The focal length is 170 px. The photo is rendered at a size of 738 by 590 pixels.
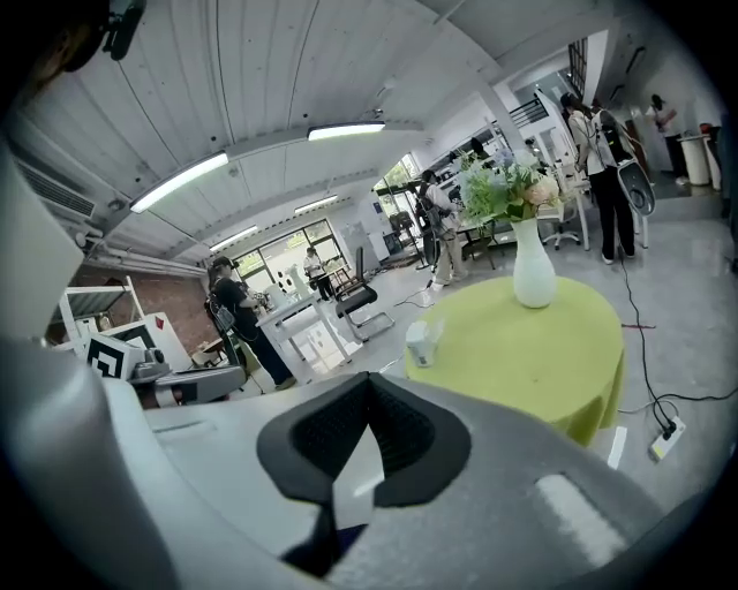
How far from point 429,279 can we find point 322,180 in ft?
10.530

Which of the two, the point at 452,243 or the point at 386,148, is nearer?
the point at 452,243

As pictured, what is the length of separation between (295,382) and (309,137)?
9.287 feet

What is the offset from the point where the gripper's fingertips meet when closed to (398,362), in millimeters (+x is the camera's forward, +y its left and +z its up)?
(1230, -241, -536)

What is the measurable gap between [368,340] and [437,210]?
175.1cm

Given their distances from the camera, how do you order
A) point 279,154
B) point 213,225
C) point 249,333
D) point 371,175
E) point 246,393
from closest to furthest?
point 249,333 → point 246,393 → point 279,154 → point 213,225 → point 371,175

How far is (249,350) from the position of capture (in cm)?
238.4

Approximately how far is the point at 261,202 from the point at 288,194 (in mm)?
620

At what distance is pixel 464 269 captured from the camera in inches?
86.71

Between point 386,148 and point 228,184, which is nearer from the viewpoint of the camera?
point 228,184

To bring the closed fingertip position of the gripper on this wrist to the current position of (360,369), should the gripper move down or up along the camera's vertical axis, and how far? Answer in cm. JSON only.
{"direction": "down", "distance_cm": 65.9}

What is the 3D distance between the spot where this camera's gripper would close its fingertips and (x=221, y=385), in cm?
16.5

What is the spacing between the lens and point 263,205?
3.137m

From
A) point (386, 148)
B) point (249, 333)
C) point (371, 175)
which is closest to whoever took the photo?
point (249, 333)

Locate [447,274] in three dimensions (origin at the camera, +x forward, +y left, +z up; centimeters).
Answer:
(228.3, -108.5, 20.6)

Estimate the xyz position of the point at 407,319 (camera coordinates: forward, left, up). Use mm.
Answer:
(1929, -432, -342)

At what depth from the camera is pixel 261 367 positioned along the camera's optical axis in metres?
2.458

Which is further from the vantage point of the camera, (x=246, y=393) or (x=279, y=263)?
(x=279, y=263)

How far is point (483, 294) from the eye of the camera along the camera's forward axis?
18.36 inches

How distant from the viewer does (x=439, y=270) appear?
90.07 inches

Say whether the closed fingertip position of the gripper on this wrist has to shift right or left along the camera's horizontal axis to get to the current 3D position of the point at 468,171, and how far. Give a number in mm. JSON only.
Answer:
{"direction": "right", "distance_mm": 187}

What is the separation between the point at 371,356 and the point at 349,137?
3.343m

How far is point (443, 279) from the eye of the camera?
90.93 inches

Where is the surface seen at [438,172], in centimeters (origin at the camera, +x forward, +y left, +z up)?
(279.2, -130.5, 221.7)

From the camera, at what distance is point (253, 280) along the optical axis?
4220 mm

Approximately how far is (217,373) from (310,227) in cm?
473.7

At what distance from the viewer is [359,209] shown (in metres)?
4.521
